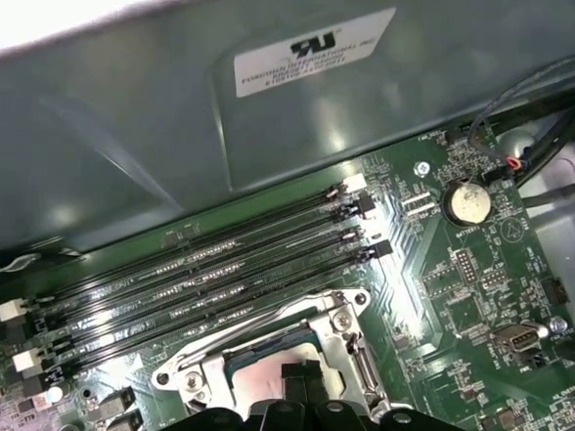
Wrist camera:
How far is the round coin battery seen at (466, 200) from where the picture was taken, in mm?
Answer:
I'd estimate 186 mm.
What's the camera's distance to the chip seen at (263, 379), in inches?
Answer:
It's roughly 6.4 in from the lens.
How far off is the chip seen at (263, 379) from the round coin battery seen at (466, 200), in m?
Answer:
My estimate is 0.125 m.
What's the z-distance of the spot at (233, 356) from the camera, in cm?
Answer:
Somewhere near 16.5 cm.
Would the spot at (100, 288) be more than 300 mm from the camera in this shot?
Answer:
Nope
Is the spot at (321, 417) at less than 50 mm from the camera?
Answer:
Nope
